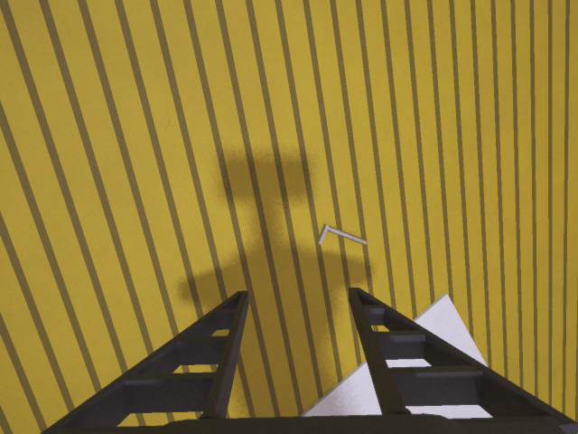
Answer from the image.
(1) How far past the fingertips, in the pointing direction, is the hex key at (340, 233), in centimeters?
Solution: 8.8 cm along the approach axis.
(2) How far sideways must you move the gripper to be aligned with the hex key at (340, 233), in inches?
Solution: Approximately 1.1 in to the right.
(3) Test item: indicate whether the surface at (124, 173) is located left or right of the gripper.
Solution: left
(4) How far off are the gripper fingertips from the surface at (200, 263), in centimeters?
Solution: It's 8.5 cm.
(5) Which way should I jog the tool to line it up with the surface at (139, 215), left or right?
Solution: Going by the photo, left.
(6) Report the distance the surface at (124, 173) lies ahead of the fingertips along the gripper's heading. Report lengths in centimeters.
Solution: Approx. 5.7 cm.
